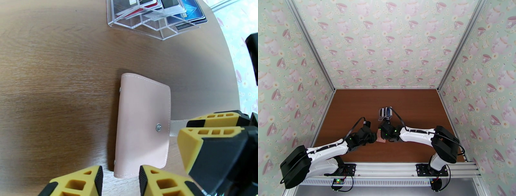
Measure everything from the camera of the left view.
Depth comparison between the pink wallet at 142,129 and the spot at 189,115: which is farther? the spot at 189,115
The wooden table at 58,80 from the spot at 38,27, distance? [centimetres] about 6.8 cm
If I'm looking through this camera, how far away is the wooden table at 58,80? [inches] about 4.5 in
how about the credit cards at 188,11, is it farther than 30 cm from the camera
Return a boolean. false
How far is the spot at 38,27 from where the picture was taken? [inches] about 4.2 in
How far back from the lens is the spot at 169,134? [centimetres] about 15.8 cm
